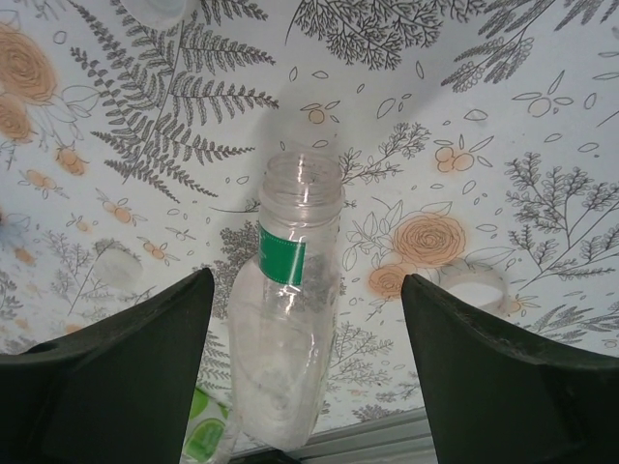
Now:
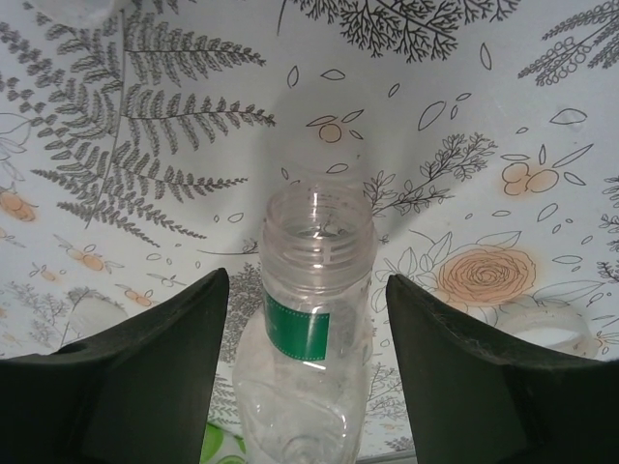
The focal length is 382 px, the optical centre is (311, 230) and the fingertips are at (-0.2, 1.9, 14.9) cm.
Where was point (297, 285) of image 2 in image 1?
[285, 220]
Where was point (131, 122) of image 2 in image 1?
[174, 98]
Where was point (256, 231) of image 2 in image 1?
[257, 192]
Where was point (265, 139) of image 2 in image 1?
[270, 118]
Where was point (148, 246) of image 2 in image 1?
[170, 201]
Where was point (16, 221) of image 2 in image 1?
[68, 175]
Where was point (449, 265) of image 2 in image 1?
[401, 229]
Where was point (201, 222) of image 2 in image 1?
[215, 183]
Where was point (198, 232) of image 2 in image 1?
[212, 191]
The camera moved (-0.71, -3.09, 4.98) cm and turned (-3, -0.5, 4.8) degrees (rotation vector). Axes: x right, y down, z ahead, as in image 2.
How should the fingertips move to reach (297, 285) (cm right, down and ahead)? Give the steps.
In image 1: (285, 220)
Lens distortion: small
Corrected for the turn = (285, 220) rotated by (3, 0.5, -4.8) degrees = (287, 202)
Shift in y = 202 − 285 = -83 px
Pixels from centre = 202 − 230 = -28 px
Depth = (focal length × move down − pixels from centre × move ahead) / shift = (382 × (-3.09) − (-28) × 4.98) / (-83) = (-1180.38 − (-139.44)) / (-83) = -1040.94 / (-83) = 12.5 cm
Right of the camera = (x − centre x) × depth / focal length = (297 − 311) × 12.5 / 382 = -0.5 cm
Down from the camera = (y − centre y) × depth / focal length = (285 − 230) × 12.5 / 382 = 1.8 cm
Offset = (right, down, depth) − fingertips = (-0.5, 1.8, 12.5) − (-0.2, 1.9, 14.9) = (-0.3, -0.1, -2.4) cm
Between the fingers? no
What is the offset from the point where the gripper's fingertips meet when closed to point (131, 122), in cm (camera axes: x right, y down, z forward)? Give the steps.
In image 1: (174, 98)
Lens distortion: small
Corrected for the turn = (174, 98) rotated by (3, 0.5, -4.8) degrees = (164, 88)
Shift in y = 88 − 122 = -34 px
Pixels from centre = 88 − 230 = -142 px
Depth = (focal length × move down − pixels from centre × move ahead) / shift = (382 × (-3.09) − (-142) × 4.98) / (-34) = (-1180.38 − (-707.16)) / (-34) = -473.22 / (-34) = 13.9 cm
Right of the camera = (x − centre x) × depth / focal length = (131 − 311) × 13.9 / 382 = -6.5 cm
Down from the camera = (y − centre y) × depth / focal length = (122 − 230) × 13.9 / 382 = -3.9 cm
Offset = (right, down, depth) − fingertips = (-6.5, -3.9, 13.9) − (-0.2, 1.9, 14.9) = (-6.3, -5.8, -1.0) cm
Between the fingers? no
